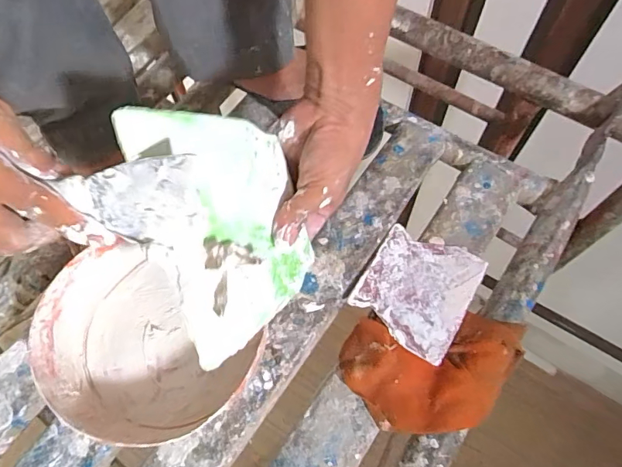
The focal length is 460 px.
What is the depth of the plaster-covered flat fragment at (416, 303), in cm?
47.4
